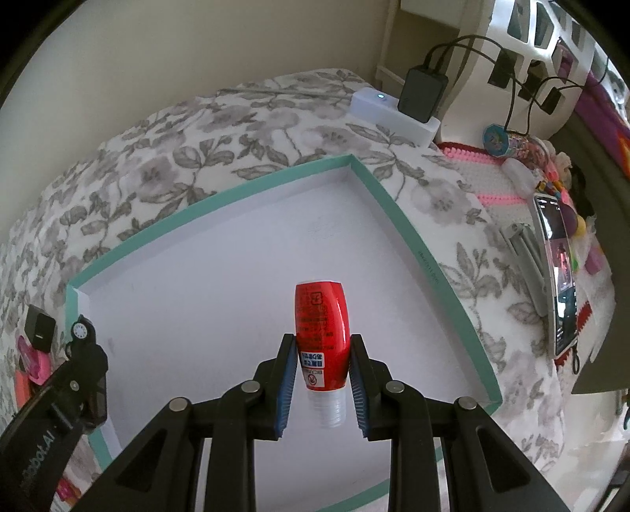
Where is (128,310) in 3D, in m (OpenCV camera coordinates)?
(-0.161, 0.028, 0.157)

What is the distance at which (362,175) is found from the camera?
0.615 feet

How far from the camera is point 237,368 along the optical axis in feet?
0.488

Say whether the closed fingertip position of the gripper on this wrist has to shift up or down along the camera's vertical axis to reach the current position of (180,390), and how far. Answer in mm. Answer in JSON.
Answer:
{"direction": "down", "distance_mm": 44}

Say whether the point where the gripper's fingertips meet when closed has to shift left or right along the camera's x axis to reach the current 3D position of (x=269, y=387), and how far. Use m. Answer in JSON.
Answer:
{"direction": "left", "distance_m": 0.018}

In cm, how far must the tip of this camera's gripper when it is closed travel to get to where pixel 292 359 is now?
3.2

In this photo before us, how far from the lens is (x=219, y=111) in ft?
0.873

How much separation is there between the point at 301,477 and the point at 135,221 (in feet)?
0.887

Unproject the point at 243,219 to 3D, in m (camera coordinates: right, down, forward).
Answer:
(-0.064, -0.049, 0.192)

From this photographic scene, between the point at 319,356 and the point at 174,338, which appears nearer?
the point at 319,356

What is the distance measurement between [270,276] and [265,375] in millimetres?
98

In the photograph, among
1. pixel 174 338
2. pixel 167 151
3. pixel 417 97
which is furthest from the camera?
pixel 167 151

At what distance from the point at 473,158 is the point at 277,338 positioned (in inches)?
13.80

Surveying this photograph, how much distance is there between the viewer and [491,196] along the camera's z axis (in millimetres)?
246

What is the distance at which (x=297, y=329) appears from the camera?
4.36 inches

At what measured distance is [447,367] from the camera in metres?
0.151

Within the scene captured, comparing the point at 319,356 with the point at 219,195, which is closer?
the point at 319,356

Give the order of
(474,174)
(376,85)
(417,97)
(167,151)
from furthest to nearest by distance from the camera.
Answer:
1. (376,85)
2. (474,174)
3. (167,151)
4. (417,97)

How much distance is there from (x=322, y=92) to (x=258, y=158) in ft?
0.609

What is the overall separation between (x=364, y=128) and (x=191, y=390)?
1.059 ft

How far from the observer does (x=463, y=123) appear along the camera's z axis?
250 mm

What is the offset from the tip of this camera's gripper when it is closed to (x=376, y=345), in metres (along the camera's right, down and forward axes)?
(0.038, 0.010, 0.029)

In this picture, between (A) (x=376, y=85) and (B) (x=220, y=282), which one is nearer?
(B) (x=220, y=282)

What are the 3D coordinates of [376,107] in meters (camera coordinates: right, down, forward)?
(0.071, -0.212, 0.242)

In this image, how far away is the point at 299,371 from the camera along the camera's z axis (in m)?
0.148

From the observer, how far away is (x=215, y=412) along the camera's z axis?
66mm
